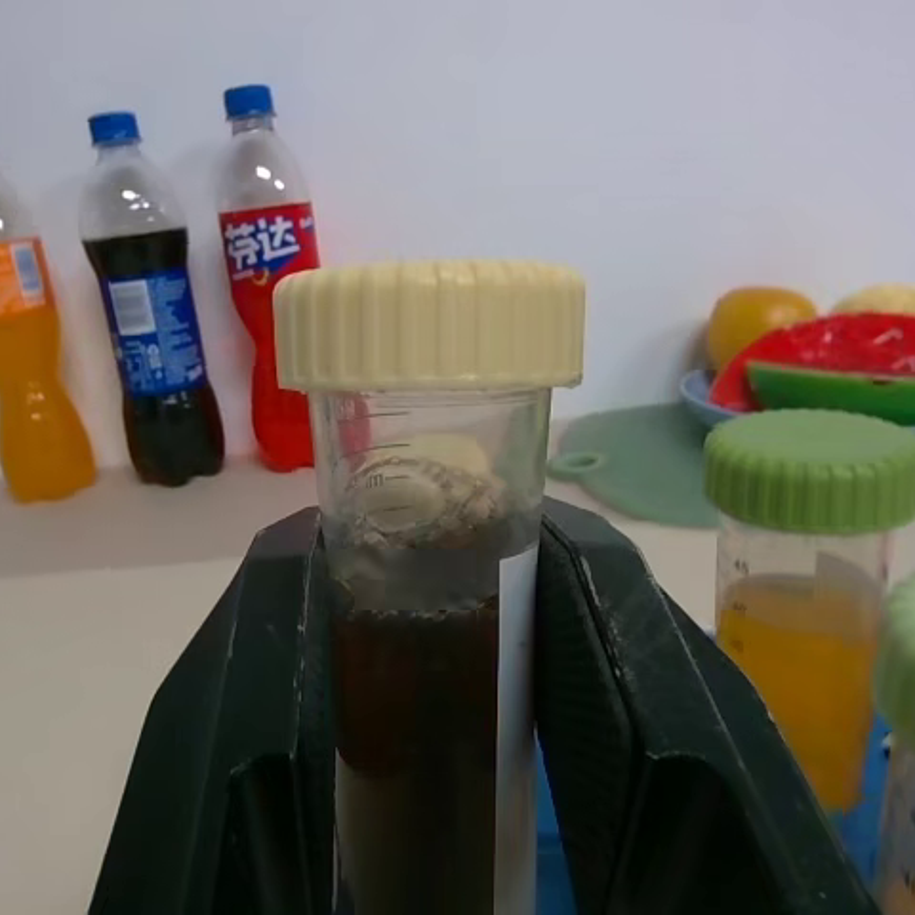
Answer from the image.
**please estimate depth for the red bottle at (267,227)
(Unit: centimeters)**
Around 47.5 centimeters.

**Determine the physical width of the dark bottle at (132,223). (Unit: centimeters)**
Around 5.5 centimeters.

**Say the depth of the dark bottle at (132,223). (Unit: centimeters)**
Around 48.2 centimeters.

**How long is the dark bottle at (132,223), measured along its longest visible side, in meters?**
Around 0.241 meters.

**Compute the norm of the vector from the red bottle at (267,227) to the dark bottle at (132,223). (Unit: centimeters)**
Around 8.8 centimeters.

